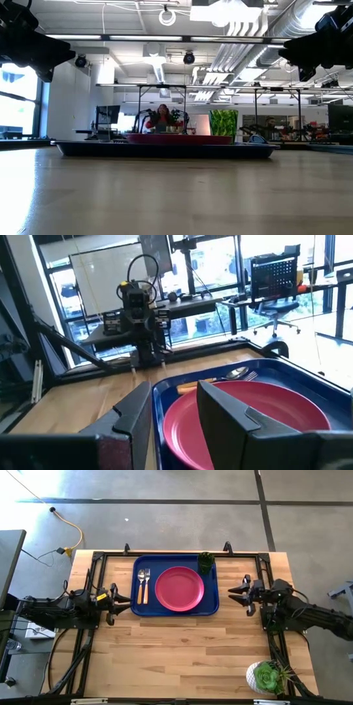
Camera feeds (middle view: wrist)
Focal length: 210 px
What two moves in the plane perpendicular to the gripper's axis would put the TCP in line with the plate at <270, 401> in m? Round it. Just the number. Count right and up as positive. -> [0.21, -0.17]
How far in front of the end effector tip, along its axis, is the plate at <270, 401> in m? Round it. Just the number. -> 0.25
